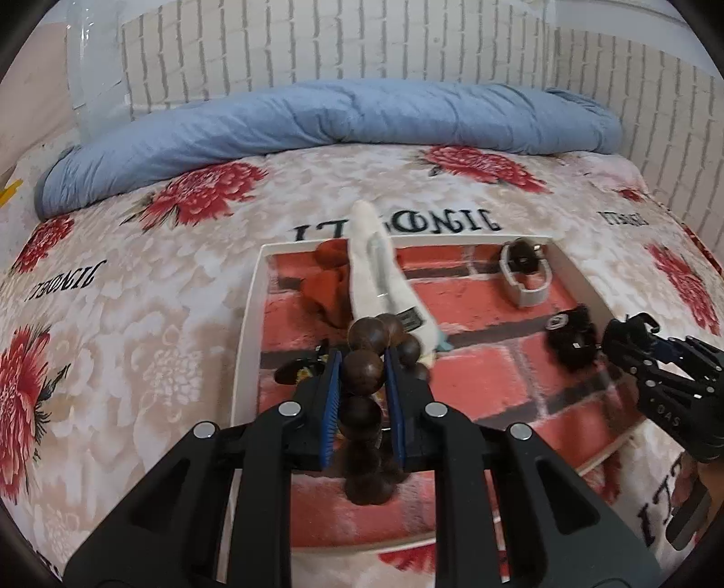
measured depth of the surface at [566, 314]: 21 centimetres
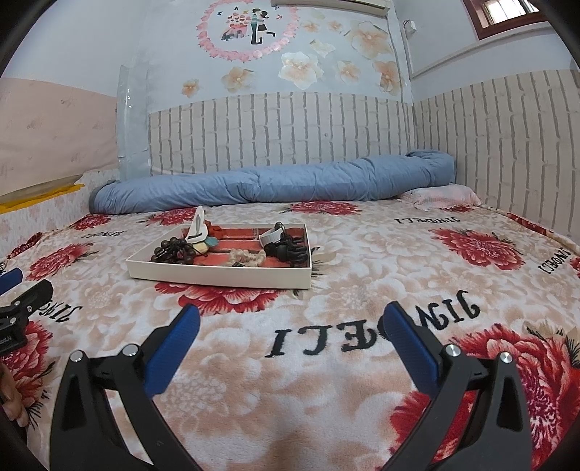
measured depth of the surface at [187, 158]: 126 centimetres
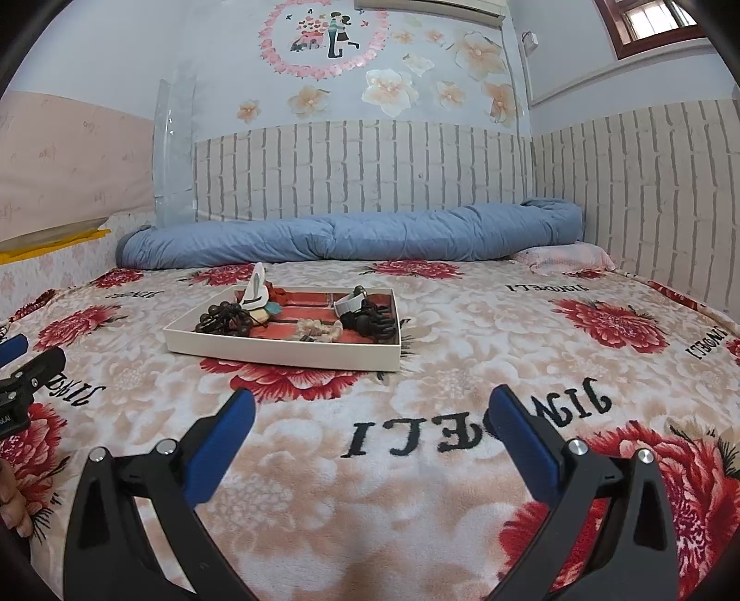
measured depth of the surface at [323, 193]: 129 centimetres
